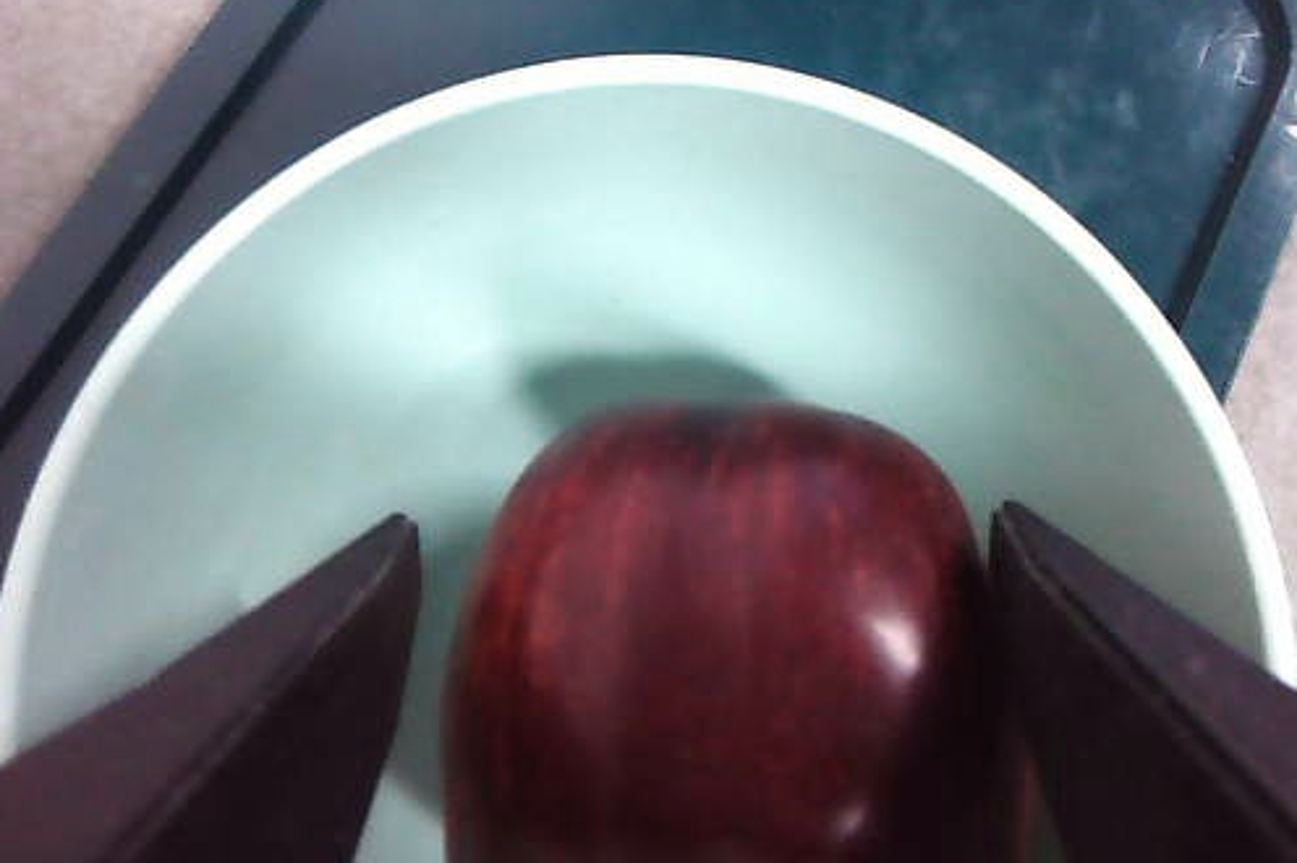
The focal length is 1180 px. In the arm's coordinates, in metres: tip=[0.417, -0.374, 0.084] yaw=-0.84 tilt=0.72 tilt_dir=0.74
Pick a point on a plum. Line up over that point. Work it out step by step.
Plum: at (728, 636)
Spot straight below the gripper: (719, 543)
Gap right in the picture ~ 0.001 m
Gap up in the picture ~ -0.011 m
Picture right, in the arm's axes = (cos(yaw), sin(yaw)) = (cos(-0.84), sin(-0.84)) = (0.667, -0.745)
Picture up, in the arm's axes = (-sin(yaw), cos(yaw)) = (0.745, 0.667)
Move = gap right * picture right + gap up * picture up = 0.001 * (0.667, -0.745) + (-0.011) * (0.745, 0.667) = (-0.008, -0.008) m
New position = tip + move = (0.417, -0.374) + (-0.008, -0.008) = (0.409, -0.382) m
Distance to move = sqrt((-0.008)**2 + (-0.008)**2) = 0.011 m
Lined up already (within 0.02 m)? 0.011 < 0.02, so yes
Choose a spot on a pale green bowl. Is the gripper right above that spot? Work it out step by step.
Pale green bowl: at (641, 231)
Spot straight below the gripper: (719, 543)
Gap right in the picture ~ -0.010 m
Gap up in the picture ~ 0.044 m
Picture right, in the arm's axes = (cos(yaw), sin(yaw)) = (cos(-0.84), sin(-0.84)) = (0.667, -0.745)
Picture up, in the arm's axes = (-sin(yaw), cos(yaw)) = (0.745, 0.667)
Move = gap right * picture right + gap up * picture up = -0.010 * (0.667, -0.745) + 0.044 * (0.745, 0.667) = (0.026, 0.037) m
New position = tip + move = (0.417, -0.374) + (0.026, 0.037) = (0.443, -0.337) m
Distance to move = sqrt(0.026**2 + 0.037**2) = 0.045 m
Lined up (within 0.02 m)? 0.045 >= 0.02, so no
